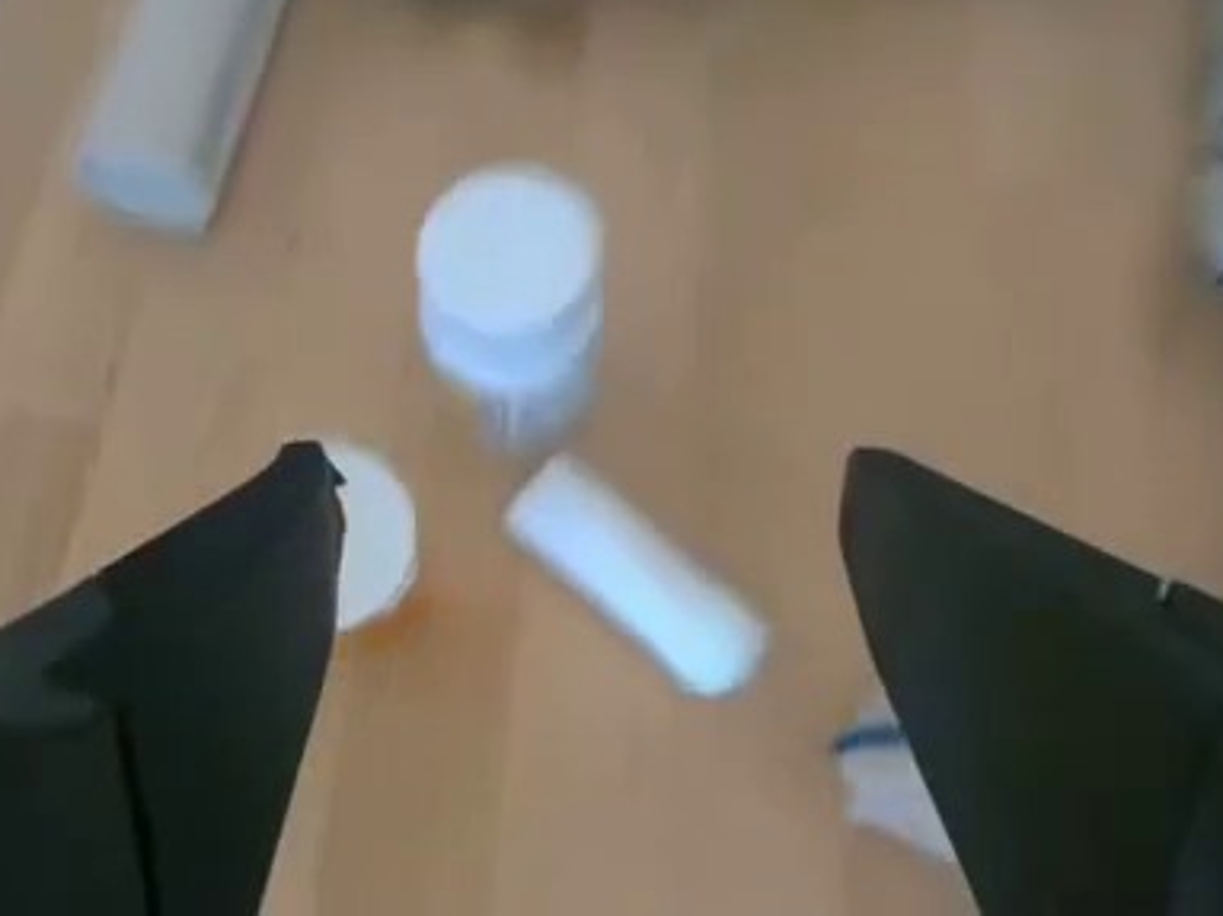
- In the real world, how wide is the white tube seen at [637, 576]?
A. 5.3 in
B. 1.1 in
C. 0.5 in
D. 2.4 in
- B
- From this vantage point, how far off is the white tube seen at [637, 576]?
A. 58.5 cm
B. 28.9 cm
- B
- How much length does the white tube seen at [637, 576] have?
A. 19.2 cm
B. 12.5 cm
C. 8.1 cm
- C
